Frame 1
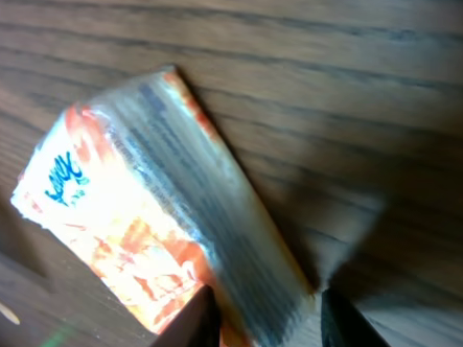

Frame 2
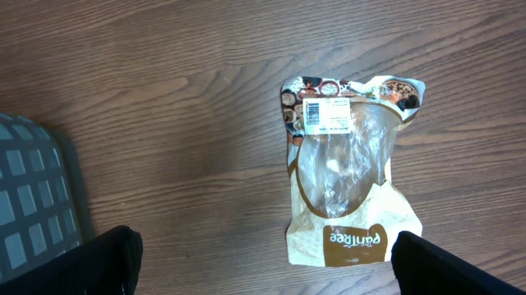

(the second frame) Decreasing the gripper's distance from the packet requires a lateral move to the right.
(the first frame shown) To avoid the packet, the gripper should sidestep right.
